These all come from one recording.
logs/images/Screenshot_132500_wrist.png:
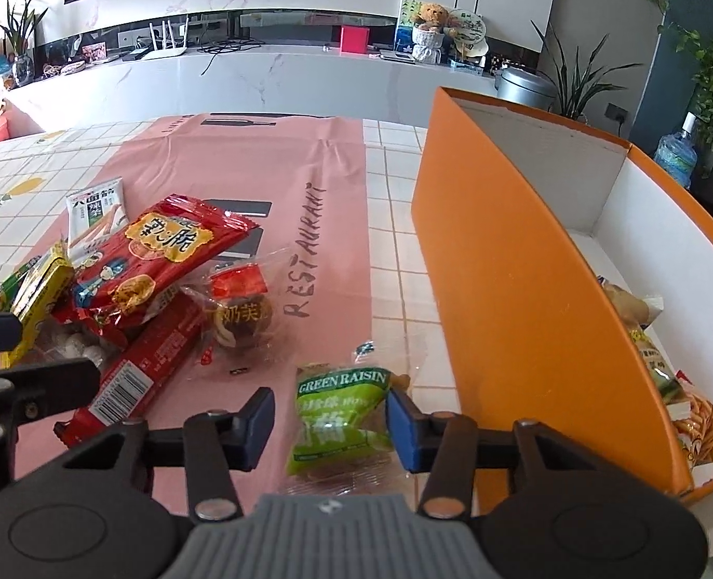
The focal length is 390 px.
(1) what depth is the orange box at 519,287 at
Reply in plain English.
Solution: The orange box at 519,287 is at a depth of 0.15 m.
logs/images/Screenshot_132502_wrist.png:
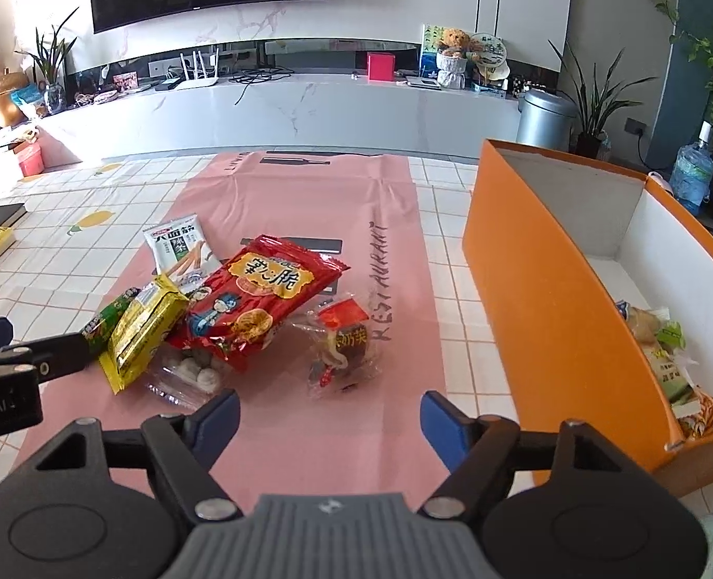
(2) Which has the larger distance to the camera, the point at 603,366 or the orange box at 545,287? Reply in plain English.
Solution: Between the point at 603,366 and the orange box at 545,287, the greater distance from the camera belongs to the orange box at 545,287.
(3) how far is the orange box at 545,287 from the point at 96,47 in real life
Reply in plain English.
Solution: The 3D distance between the point at 96,47 and the orange box at 545,287 comes to 2.34 m.
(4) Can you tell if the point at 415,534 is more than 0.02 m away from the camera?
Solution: Yep
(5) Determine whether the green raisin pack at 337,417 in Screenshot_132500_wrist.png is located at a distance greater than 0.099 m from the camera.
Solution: Yep
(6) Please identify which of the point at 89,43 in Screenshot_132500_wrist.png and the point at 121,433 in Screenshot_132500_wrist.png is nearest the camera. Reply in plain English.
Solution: Of the two, the point at 89,43 in Screenshot_132500_wrist.png and the point at 121,433 in Screenshot_132500_wrist.png, the one nearest the camera is the point at 121,433 in Screenshot_132500_wrist.png.
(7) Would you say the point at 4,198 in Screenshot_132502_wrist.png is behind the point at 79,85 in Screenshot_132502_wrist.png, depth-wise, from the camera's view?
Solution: Nope
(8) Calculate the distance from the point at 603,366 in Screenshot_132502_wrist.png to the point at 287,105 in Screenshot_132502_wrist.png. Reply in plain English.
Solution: Taking depth into account, the point at 603,366 in Screenshot_132502_wrist.png and the point at 287,105 in Screenshot_132502_wrist.png are 1.67 m apart.
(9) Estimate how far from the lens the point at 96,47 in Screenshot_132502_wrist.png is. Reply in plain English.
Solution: The point at 96,47 in Screenshot_132502_wrist.png is at a depth of 1.44 m.
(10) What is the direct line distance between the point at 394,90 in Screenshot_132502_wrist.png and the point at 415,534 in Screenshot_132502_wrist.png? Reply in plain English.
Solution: A string stretched from the point at 394,90 in Screenshot_132502_wrist.png to the point at 415,534 in Screenshot_132502_wrist.png would measure 1.72 m.
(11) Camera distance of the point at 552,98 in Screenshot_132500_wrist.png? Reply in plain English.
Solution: Along the camera's viewing axis, the point at 552,98 in Screenshot_132500_wrist.png is 1.31 m out.
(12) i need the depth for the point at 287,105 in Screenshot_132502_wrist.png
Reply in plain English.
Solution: Measured from the camera, the point at 287,105 in Screenshot_132502_wrist.png is 1.54 m away.
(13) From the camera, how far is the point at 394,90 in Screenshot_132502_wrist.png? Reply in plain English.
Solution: Seen from the camera, the point at 394,90 in Screenshot_132502_wrist.png lies at a depth of 1.51 m.
